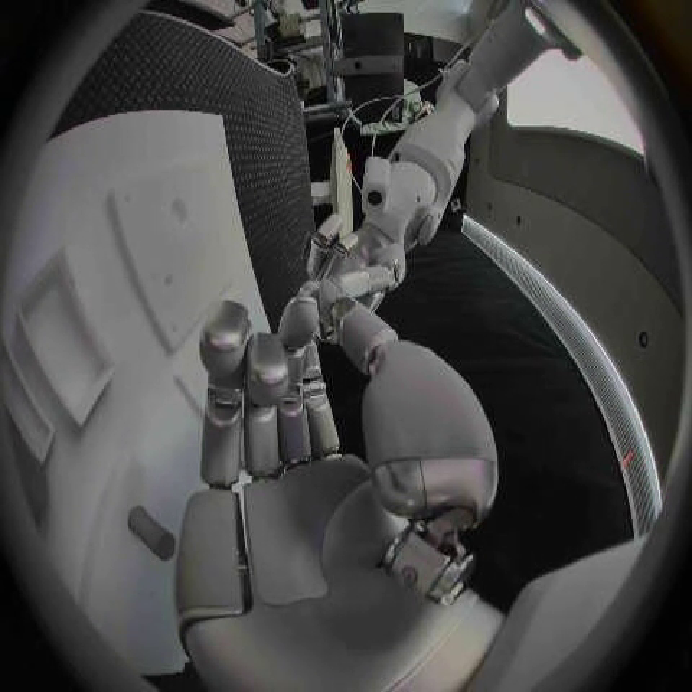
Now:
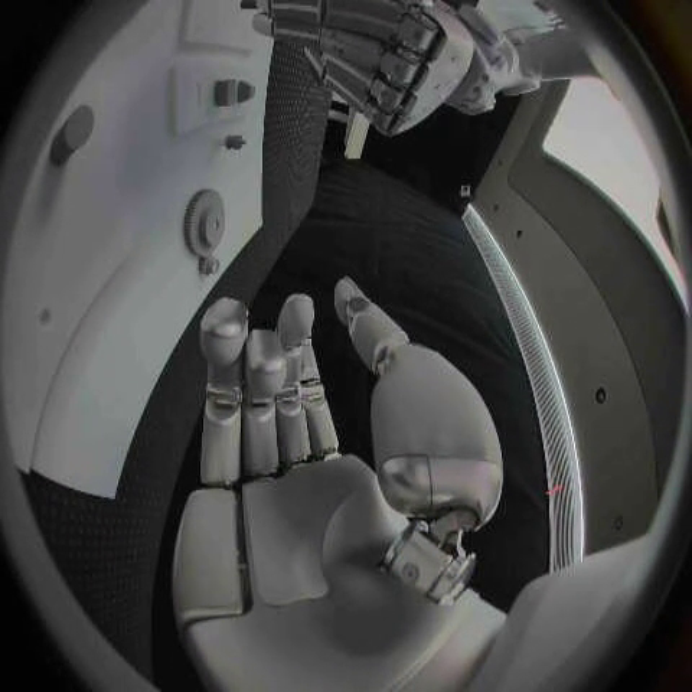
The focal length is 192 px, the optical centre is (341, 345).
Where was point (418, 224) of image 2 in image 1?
[425, 259]
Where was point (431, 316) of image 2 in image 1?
[469, 345]
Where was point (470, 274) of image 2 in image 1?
[489, 282]
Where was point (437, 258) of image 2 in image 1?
[454, 284]
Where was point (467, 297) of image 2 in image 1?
[495, 307]
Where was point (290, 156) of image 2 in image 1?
[288, 241]
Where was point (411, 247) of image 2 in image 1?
[426, 285]
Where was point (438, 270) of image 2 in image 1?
[459, 295]
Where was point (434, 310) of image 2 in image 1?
[470, 338]
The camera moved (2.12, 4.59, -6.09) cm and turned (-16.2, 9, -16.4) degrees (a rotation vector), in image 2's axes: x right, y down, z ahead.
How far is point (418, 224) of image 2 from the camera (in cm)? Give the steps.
In image 1: (425, 259)
Lens distortion: too large to triangulate
Depth by eye ≈ 164.4 cm
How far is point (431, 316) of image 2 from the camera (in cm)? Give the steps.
In image 1: (469, 345)
Lens distortion: too large to triangulate
Depth by eye ≈ 104.8 cm
